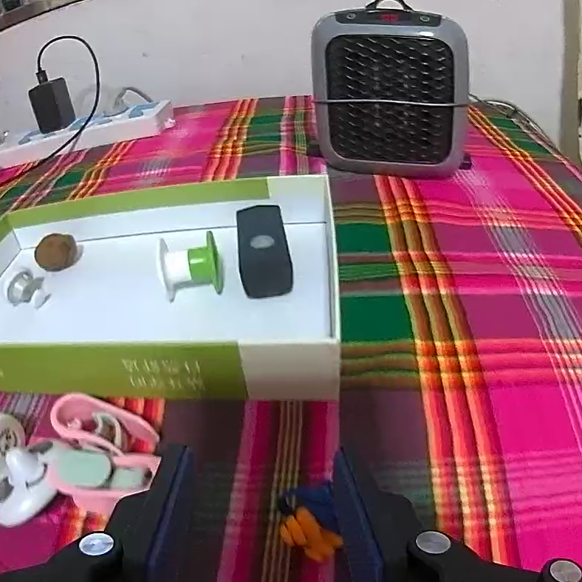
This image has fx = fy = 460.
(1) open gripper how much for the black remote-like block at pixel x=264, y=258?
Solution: 0.025 meters
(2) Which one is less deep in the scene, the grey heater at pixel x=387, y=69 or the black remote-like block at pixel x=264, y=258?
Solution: the black remote-like block
